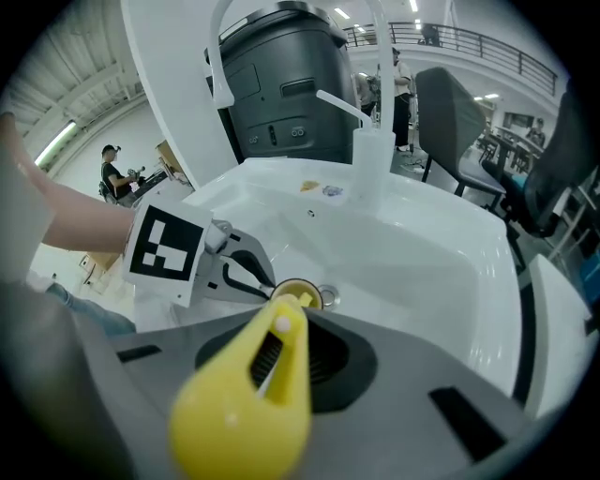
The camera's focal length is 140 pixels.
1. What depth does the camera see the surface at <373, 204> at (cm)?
19.9 centimeters
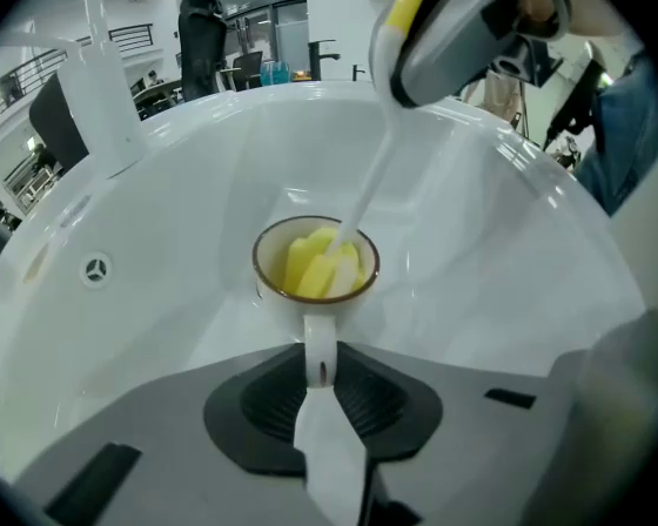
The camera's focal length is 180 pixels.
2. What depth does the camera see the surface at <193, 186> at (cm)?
14.3 centimeters
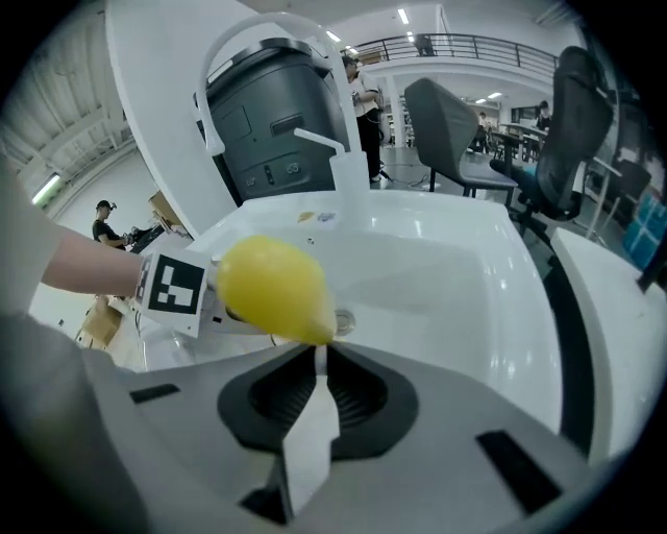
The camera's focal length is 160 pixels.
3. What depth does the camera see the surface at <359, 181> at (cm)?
21.6 centimeters
